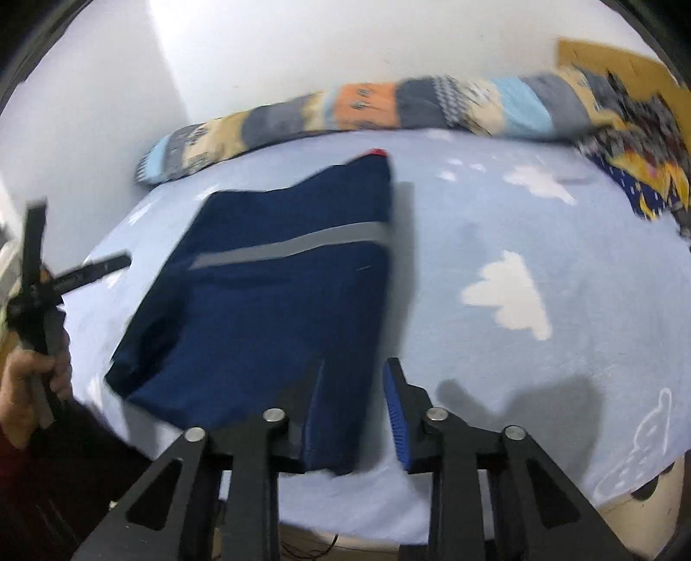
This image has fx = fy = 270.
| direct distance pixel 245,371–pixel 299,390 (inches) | 4.6 |
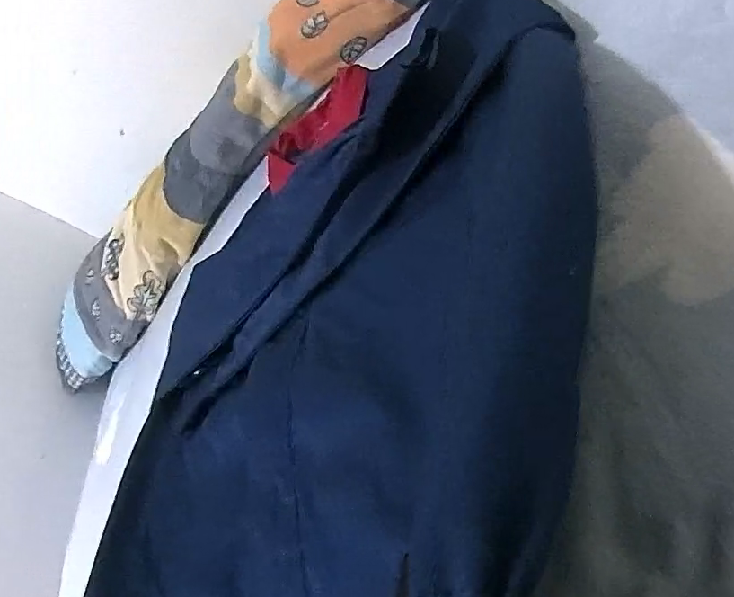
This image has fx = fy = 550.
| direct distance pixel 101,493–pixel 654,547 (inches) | 36.2 |
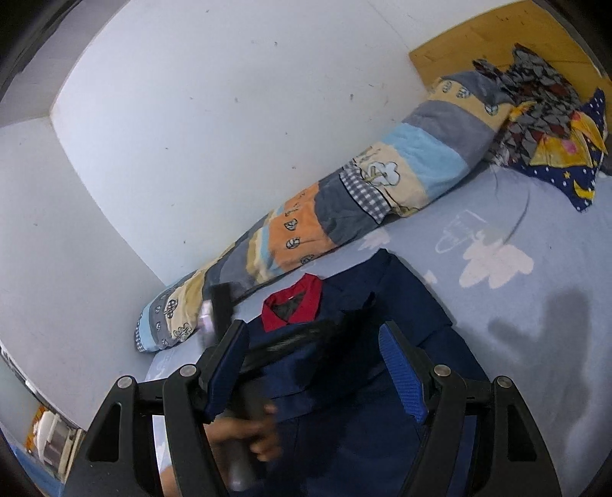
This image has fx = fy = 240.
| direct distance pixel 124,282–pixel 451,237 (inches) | 58.9 |
